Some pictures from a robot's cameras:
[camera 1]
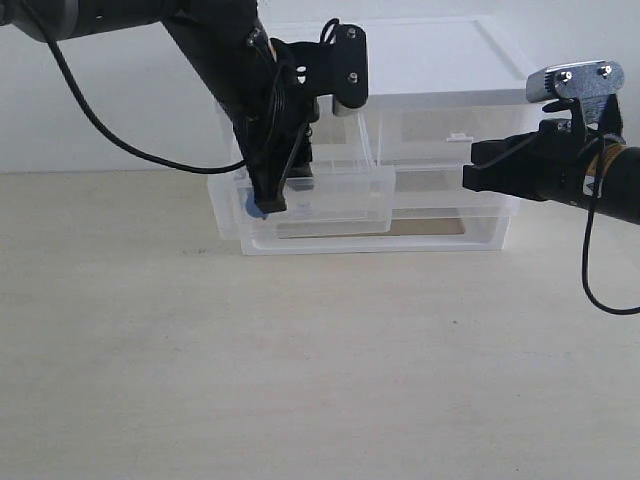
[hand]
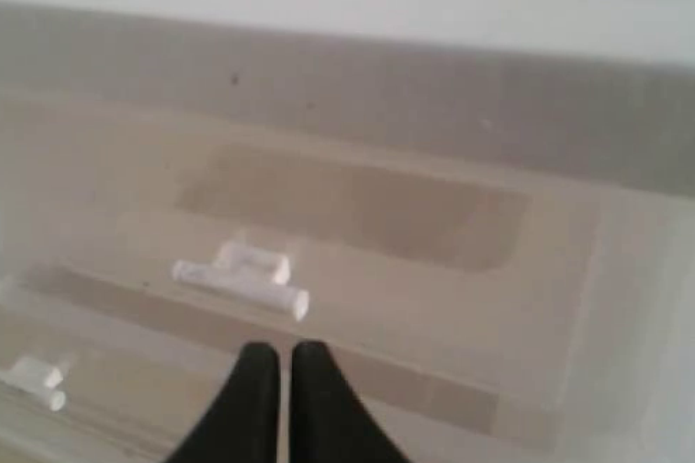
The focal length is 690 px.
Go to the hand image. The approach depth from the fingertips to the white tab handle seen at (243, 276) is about 2.6 cm.
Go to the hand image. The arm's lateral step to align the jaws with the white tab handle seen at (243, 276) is 1.0 cm left.
